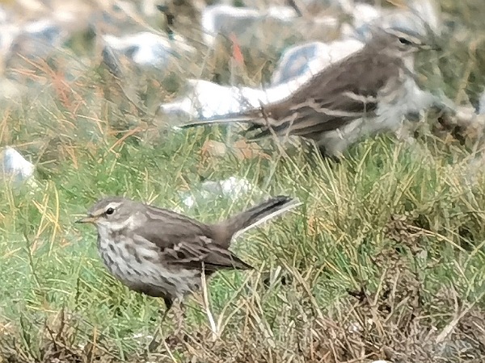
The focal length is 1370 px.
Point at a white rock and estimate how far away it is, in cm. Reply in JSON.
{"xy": [253, 97], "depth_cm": 83.6}
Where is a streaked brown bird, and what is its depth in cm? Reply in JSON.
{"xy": [347, 96], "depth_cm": 84.8}
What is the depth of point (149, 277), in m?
0.798
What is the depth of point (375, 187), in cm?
82.0
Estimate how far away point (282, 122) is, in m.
0.830
